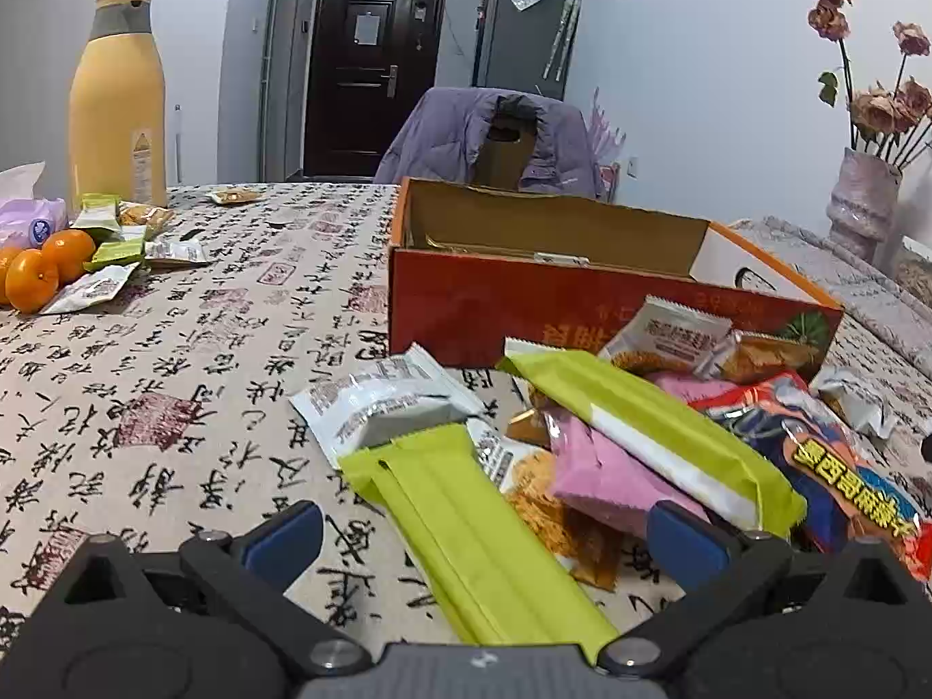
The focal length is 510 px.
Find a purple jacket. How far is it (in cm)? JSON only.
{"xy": [439, 145], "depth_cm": 121.5}
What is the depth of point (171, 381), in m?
0.25
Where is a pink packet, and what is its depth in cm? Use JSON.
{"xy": [601, 480], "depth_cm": 17.0}
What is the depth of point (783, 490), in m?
0.17
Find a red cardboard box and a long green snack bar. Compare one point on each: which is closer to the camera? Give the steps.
Red cardboard box: pixel (484, 268), depth ~ 26.8 cm
Long green snack bar: pixel (499, 588), depth ~ 14.7 cm
Comparison: 14.7 < 26.8
Closer: long green snack bar
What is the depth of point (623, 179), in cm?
206.0
